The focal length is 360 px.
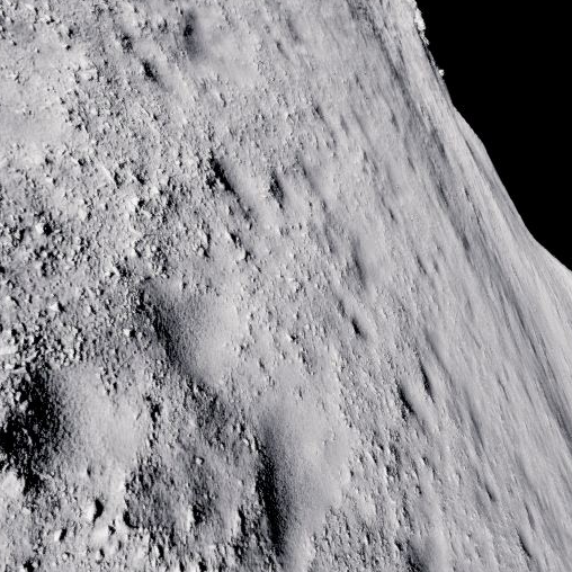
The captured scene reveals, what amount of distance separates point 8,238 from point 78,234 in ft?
1.53

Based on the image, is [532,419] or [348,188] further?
[532,419]

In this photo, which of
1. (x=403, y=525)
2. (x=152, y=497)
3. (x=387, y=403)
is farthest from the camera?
(x=387, y=403)

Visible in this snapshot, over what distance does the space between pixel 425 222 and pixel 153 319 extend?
9.12 metres

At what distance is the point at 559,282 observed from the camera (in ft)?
128

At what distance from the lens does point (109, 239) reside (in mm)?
2961

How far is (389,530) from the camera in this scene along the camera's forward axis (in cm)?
387

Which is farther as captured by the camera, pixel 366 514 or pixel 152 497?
pixel 366 514

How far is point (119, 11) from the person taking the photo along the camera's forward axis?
14.3 feet

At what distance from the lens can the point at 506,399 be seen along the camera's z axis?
949 centimetres

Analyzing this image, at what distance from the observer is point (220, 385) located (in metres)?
3.11

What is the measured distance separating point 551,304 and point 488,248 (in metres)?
17.3

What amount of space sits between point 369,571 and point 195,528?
2111 mm

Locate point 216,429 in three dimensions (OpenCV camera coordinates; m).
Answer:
(-0.58, 1.19, 2.88)

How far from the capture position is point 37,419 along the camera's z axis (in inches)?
79.6

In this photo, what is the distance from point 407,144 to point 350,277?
333 inches

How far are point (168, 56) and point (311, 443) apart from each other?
16.0 feet

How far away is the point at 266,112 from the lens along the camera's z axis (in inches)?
237

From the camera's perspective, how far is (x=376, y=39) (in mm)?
15920

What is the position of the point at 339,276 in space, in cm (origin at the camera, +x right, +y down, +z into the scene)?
(80, -12, 554)

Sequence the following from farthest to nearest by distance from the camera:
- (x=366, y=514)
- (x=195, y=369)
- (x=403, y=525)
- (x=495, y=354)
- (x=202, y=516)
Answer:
(x=495, y=354) > (x=403, y=525) > (x=366, y=514) > (x=195, y=369) > (x=202, y=516)

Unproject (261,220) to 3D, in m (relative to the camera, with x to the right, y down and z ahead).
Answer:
(-0.32, -0.82, 4.64)

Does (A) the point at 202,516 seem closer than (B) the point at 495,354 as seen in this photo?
Yes
